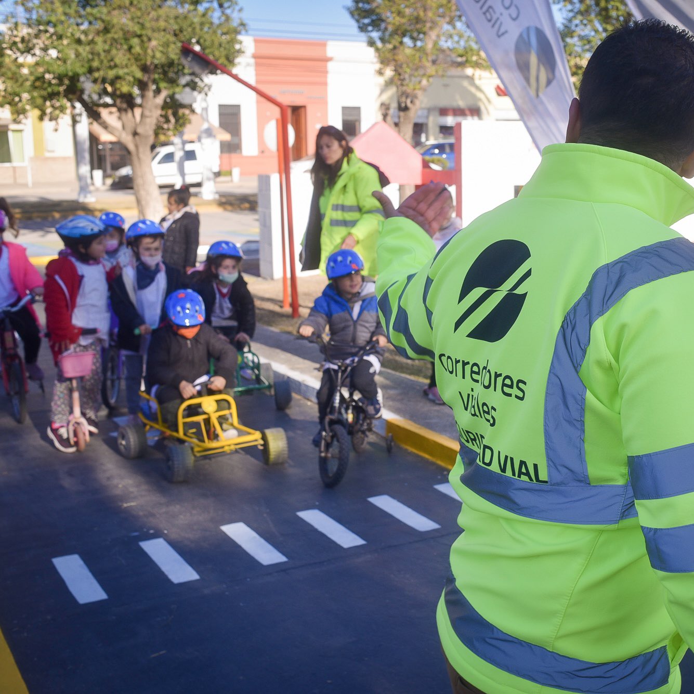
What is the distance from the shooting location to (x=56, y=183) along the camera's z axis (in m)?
43.7

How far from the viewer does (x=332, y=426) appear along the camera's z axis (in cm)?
630

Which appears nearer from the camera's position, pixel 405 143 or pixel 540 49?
pixel 540 49

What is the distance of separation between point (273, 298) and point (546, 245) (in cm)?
1266

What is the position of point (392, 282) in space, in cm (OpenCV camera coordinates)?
(10, -15, 202)

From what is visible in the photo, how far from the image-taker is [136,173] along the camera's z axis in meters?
19.9

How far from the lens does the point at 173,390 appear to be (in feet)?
22.1

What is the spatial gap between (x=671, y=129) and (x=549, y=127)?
15.8ft

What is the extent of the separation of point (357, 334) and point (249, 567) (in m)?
2.32

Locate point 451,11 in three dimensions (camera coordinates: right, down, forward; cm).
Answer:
(305, -980, 2573)

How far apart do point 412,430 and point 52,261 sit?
319 centimetres

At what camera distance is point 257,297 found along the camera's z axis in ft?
46.0

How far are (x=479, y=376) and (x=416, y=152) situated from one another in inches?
460

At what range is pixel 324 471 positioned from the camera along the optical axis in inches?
246

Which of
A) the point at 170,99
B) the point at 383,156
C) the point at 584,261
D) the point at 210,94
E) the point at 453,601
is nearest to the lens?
the point at 584,261

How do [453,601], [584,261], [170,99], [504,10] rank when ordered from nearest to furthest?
1. [584,261]
2. [453,601]
3. [504,10]
4. [170,99]

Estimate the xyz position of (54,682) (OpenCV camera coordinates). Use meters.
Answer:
(-1.28, 1.47, 3.85)

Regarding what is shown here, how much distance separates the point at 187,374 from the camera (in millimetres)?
6883

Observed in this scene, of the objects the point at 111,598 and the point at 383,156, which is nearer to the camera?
the point at 111,598

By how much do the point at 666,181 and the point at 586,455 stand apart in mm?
461

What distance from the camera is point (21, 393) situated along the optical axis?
785cm

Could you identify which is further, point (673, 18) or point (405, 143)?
point (405, 143)

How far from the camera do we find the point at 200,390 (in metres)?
6.87
